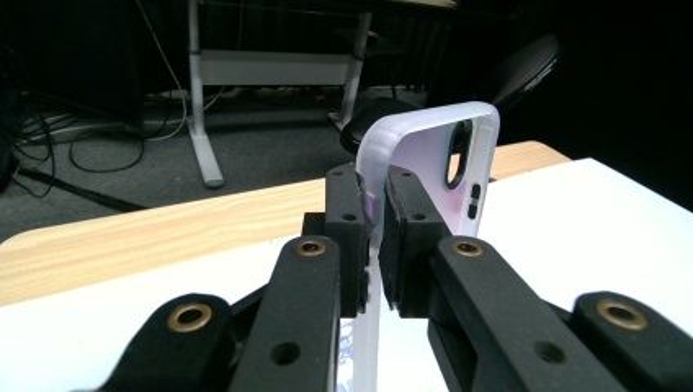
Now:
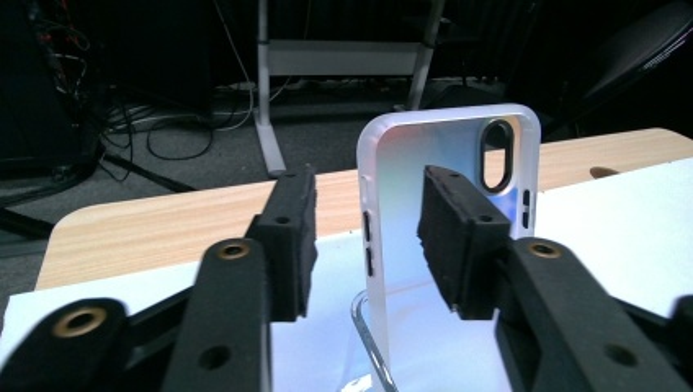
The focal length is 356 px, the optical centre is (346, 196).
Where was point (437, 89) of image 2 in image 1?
[369, 97]
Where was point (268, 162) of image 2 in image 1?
[205, 172]
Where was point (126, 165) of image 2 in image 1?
[47, 180]
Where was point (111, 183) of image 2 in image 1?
[29, 199]
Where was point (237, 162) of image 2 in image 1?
[172, 173]
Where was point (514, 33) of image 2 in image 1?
[437, 46]
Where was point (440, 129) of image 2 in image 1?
moved
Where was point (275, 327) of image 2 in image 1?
hidden
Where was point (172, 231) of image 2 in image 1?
[112, 249]
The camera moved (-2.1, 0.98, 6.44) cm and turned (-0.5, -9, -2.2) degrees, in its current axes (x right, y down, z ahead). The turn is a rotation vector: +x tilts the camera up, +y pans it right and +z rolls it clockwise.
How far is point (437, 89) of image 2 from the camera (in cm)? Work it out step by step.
Match in image 1: (369, 97)
Lens distortion: small
Without the rotation = (369, 97) rotated by (0.5, 9, 2.2) degrees = (430, 93)
Parallax in x = 430 − 437 = -7 px, too small to triangulate
Depth ≈ 215.3 cm
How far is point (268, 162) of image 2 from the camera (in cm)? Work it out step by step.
Match in image 1: (205, 172)
Lens distortion: small
Without the rotation = (205, 172) rotated by (0.5, 9, 2.2) degrees = (267, 166)
Parallax in y = 166 − 162 = 4 px, too small to triangulate
Depth ≈ 138.6 cm
